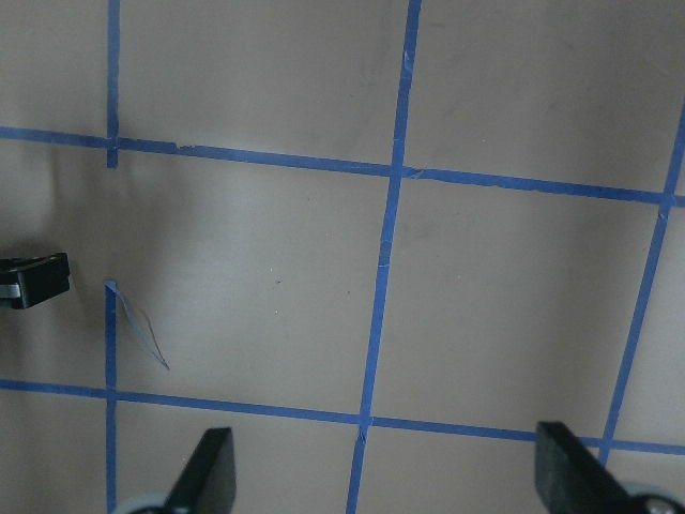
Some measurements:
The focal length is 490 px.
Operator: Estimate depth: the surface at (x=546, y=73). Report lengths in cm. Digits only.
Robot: 41.1
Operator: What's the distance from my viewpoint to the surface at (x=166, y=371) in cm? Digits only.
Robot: 47.2
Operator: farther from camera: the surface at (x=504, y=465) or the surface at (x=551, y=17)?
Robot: surface at (x=504, y=465)
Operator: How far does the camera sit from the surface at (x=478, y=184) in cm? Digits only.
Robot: 43.2
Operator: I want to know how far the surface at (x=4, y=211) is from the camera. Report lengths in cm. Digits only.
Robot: 44.0
